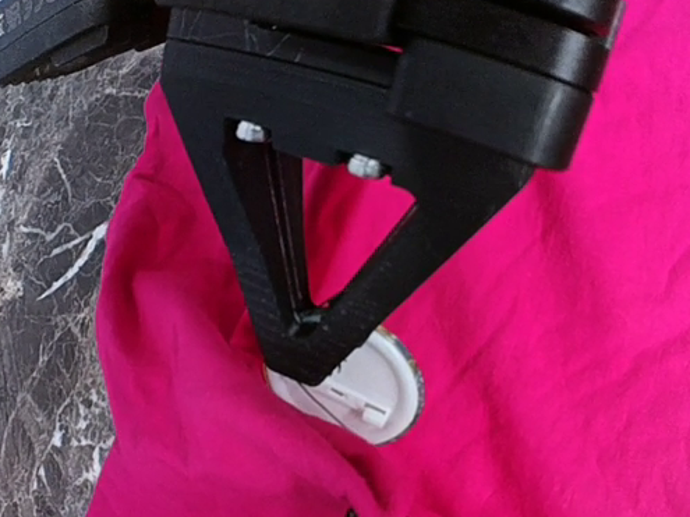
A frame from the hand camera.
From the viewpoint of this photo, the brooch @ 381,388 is 11.4 cm away.
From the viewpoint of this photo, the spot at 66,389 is 18.9 cm away.
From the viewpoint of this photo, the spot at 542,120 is 5.2 cm away.
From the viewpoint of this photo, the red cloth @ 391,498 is 10.0 cm away.
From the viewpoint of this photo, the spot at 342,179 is 17.2 cm away.
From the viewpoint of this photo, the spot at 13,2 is 8.7 cm away.
